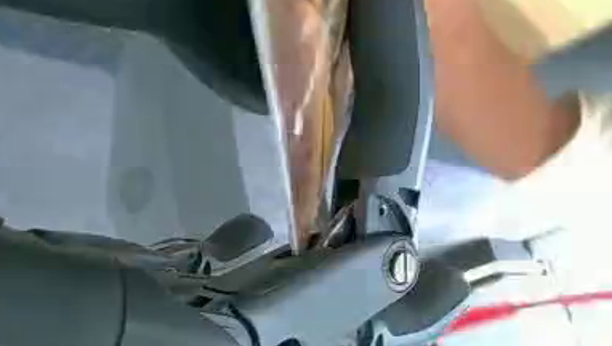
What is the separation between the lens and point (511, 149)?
0.606 m

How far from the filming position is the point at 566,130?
64.8cm

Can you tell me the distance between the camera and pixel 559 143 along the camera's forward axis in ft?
2.110

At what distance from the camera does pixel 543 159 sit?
0.636 m

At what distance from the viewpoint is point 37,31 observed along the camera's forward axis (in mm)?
1579

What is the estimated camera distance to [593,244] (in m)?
0.699

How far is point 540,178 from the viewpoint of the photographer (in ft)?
2.144

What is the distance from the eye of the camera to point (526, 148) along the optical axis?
61.6 centimetres
